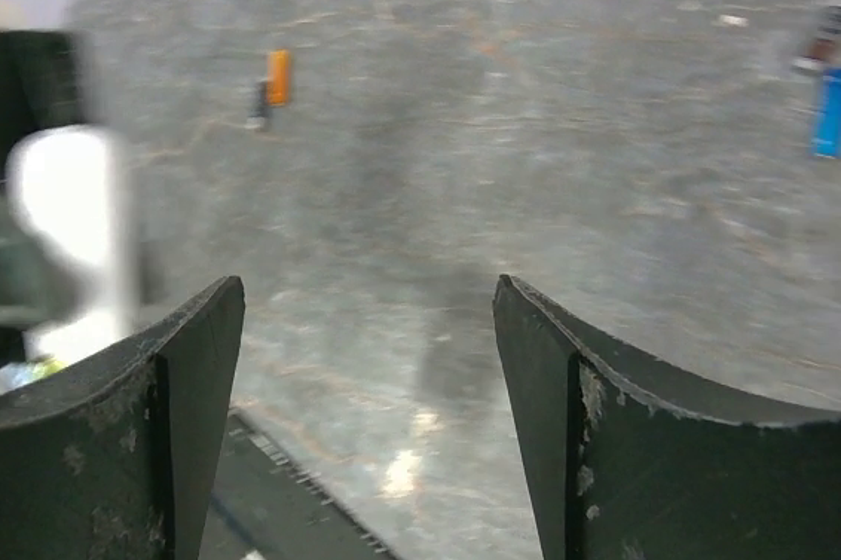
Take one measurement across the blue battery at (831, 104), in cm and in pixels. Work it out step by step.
Physical size ~ 4.3 cm
Opposite edges: (827, 157), (834, 69)
Size in the image = sqrt((834 - 827)**2 + (157 - 69)**2) = 88 px
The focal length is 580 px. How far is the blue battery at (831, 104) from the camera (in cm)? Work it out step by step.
Depth = focal length * physical size / size in the image = 580 * 4.3 / 88 = 28.3 cm
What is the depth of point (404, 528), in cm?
33.7
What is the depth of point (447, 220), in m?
0.360
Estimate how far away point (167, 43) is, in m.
0.521
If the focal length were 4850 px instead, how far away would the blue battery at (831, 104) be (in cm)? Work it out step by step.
Depth = focal length * physical size / size in the image = 4850 * 4.3 / 88 = 237.0 cm
